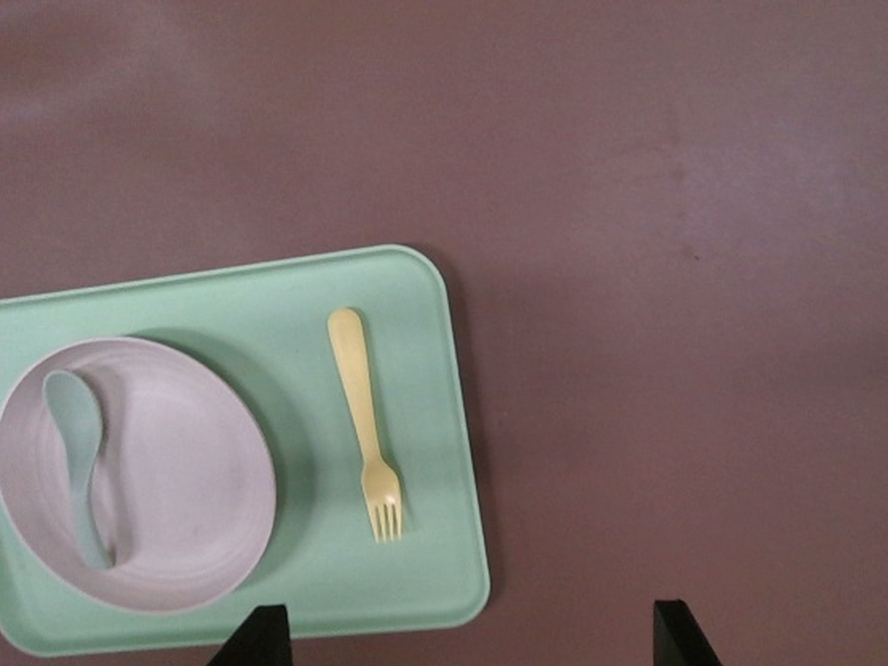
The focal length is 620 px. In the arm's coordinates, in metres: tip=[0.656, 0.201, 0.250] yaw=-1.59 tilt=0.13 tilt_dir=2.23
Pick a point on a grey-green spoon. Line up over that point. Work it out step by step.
Grey-green spoon: pixel (74, 408)
Going straight down, the gripper lands at: (531, 402)
Error right in the picture ≈ -0.310 m
Error up in the picture ≈ -0.001 m
Picture right, in the arm's axes = (cos(yaw), sin(yaw)) = (cos(-1.59), sin(-1.59)) = (-0.019, -1.000)
Picture up, in the arm's axes = (-sin(yaw), cos(yaw)) = (1.000, -0.019)
Move = error right × picture right + error up × picture up = -0.310 × (-0.019, -1.000) + (-0.001) × (1.000, -0.019) = (0.005, 0.310) m
Target = tip + move = (0.656, 0.201) + (0.005, 0.310) = (0.661, 0.511) m
Distance to move = √(0.005² + 0.310²) = 0.310 m
Already lined up (within 0.02 m)? 0.310 ≥ 0.02, so no
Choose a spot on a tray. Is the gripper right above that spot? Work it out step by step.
Tray: pixel (248, 320)
Going straight down, the gripper lands at: (531, 402)
Error right in the picture ≈ -0.187 m
Error up in the picture ≈ 0.056 m
Picture right, in the arm's axes = (cos(yaw), sin(yaw)) = (cos(-1.59), sin(-1.59)) = (-0.019, -1.000)
Picture up, in the arm's axes = (-sin(yaw), cos(yaw)) = (1.000, -0.019)
Move = error right × picture right + error up × picture up = -0.187 × (-0.019, -1.000) + 0.056 × (1.000, -0.019) = (0.060, 0.186) m
Target = tip + move = (0.656, 0.201) + (0.060, 0.186) = (0.716, 0.387) m
Distance to move = √(0.060² + 0.186²) = 0.195 m
Lined up (within 0.02 m)? 0.195 ≥ 0.02, so no
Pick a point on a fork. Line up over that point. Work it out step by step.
Fork: pixel (379, 483)
Going straight down, the gripper lands at: (531, 402)
Error right in the picture ≈ -0.105 m
Error up in the picture ≈ -0.056 m
Picture right, in the arm's axes = (cos(yaw), sin(yaw)) = (cos(-1.59), sin(-1.59)) = (-0.019, -1.000)
Picture up, in the arm's axes = (-sin(yaw), cos(yaw)) = (1.000, -0.019)
Move = error right × picture right + error up × picture up = -0.105 × (-0.019, -1.000) + (-0.056) × (1.000, -0.019) = (-0.054, 0.106) m
Target = tip + move = (0.656, 0.201) + (-0.054, 0.106) = (0.602, 0.307) m
Distance to move = √((-0.054)² + 0.106²) = 0.119 m
Already lined up (within 0.02 m)? 0.119 ≥ 0.02, so no
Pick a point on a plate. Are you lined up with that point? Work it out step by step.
Plate: pixel (184, 478)
Going straight down, the gripper lands at: (531, 402)
Error right in the picture ≈ -0.246 m
Error up in the picture ≈ -0.055 m
Picture right, in the arm's axes = (cos(yaw), sin(yaw)) = (cos(-1.59), sin(-1.59)) = (-0.019, -1.000)
Picture up, in the arm's axes = (-sin(yaw), cos(yaw)) = (1.000, -0.019)
Move = error right × picture right + error up × picture up = -0.246 × (-0.019, -1.000) + (-0.055) × (1.000, -0.019) = (-0.050, 0.247) m
Target = tip + move = (0.656, 0.201) + (-0.050, 0.247) = (0.606, 0.448) m
Distance to move = √((-0.050)² + 0.247²) = 0.252 m
Lined up (within 0.02 m)? 0.252 ≥ 0.02, so no
